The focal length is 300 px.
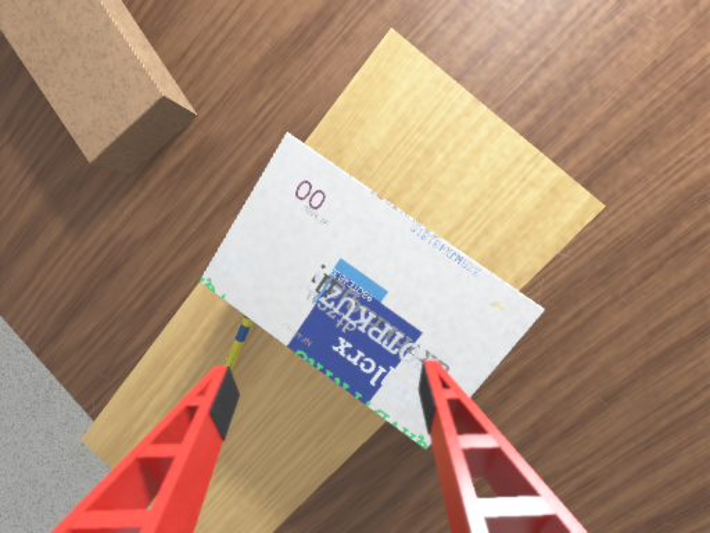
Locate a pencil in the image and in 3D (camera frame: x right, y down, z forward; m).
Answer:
(237, 342), at (-0.120, 0.077, 0.304)

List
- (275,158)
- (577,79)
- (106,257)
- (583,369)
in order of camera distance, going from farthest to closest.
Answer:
(106,257) > (583,369) > (577,79) > (275,158)

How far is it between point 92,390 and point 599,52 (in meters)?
0.610

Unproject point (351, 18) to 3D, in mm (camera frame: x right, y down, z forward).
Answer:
(-3, -221, 265)

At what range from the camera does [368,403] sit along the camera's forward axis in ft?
0.711

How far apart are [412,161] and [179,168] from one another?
235 millimetres

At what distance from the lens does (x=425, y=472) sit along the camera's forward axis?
299mm

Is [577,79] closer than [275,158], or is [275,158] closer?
[275,158]

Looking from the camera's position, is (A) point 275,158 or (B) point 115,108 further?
(B) point 115,108

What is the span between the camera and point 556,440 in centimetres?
27.7

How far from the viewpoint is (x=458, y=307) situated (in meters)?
0.200

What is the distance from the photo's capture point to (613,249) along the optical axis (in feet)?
0.831

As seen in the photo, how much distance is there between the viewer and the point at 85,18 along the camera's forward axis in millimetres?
255

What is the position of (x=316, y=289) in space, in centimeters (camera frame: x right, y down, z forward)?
(-2.7, 1.6, 21.3)

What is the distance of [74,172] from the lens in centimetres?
32.3

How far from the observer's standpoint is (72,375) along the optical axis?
352 millimetres

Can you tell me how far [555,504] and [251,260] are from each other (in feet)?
0.665

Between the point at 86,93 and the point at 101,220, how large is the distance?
0.125m

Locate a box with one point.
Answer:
(362, 288)
